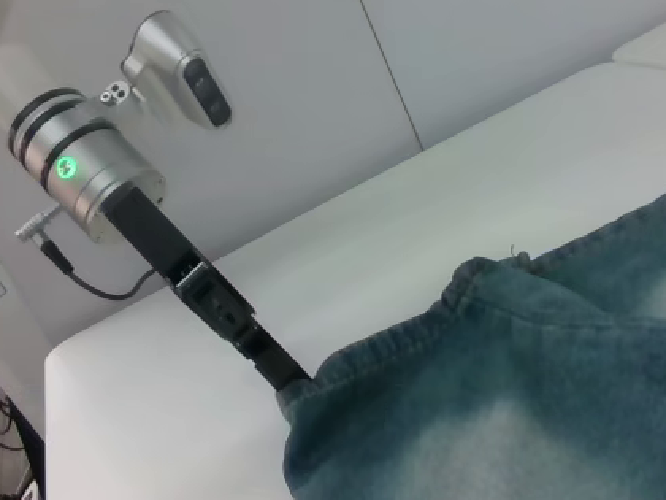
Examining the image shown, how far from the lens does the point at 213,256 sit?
891mm

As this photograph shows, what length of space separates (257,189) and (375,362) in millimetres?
358

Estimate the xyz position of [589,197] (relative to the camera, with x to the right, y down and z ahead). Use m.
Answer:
(0.177, -0.036, 0.663)

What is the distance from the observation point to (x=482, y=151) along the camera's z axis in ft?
2.754

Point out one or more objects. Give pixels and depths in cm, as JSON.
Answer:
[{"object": "shorts", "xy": [587, 429], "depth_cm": 43.7}]

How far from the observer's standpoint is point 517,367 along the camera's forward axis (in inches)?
19.72

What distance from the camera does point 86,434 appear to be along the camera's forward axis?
0.673m

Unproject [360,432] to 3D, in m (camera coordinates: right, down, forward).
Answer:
(0.015, 0.097, 0.516)

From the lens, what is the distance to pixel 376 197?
851mm

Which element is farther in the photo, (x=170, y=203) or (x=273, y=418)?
(x=170, y=203)

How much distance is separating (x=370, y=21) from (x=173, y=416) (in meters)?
0.411

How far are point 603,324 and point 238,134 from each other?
467 mm

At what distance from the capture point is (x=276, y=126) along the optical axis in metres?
0.869

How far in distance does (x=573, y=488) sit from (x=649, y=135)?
37.6cm

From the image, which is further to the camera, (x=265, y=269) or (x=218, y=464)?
(x=265, y=269)

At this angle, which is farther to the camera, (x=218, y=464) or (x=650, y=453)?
(x=218, y=464)

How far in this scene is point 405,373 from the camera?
0.548 metres

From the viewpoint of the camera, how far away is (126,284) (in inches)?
34.32
